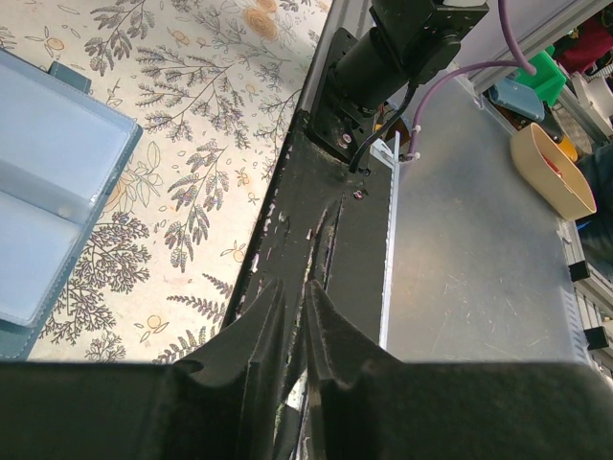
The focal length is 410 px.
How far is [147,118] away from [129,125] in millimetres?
37

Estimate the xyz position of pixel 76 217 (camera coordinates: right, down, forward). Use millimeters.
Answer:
(-122, -7, 215)

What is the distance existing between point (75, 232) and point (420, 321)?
28.0 centimetres

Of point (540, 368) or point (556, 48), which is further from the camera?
point (556, 48)

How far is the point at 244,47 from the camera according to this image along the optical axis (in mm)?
377

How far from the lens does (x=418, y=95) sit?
1.839 feet

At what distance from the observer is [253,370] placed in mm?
72

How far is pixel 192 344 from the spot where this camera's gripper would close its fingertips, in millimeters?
113

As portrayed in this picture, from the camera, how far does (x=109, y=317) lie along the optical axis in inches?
8.34

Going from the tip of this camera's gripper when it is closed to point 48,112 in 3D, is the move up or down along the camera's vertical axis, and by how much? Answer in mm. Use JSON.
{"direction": "up", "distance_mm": 84}

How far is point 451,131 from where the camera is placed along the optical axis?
1.898 ft

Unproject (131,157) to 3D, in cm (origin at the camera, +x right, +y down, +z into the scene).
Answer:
(-11.1, -4.6, 25.8)

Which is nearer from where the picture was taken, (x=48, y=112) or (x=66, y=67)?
(x=48, y=112)

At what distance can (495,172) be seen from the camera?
618mm

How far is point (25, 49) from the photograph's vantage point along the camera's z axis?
9.63 inches

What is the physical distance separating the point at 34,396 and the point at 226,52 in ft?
1.218

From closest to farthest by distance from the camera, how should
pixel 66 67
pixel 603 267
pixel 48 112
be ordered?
pixel 48 112
pixel 66 67
pixel 603 267

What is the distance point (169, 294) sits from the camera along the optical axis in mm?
237

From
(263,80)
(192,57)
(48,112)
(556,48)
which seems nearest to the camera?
(48,112)

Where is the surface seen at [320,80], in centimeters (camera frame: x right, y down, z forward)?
(1.4, -15.4, 42.4)

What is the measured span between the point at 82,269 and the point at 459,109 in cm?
58.5

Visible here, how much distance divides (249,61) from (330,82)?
0.291 ft

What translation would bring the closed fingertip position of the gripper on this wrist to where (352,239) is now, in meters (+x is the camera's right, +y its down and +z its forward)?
(0.043, -0.012, 0.203)

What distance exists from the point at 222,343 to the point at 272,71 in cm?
34.7

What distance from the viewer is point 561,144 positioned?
793 mm

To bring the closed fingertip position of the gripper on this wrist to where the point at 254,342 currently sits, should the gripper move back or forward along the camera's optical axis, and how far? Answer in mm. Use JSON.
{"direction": "back", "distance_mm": 62}
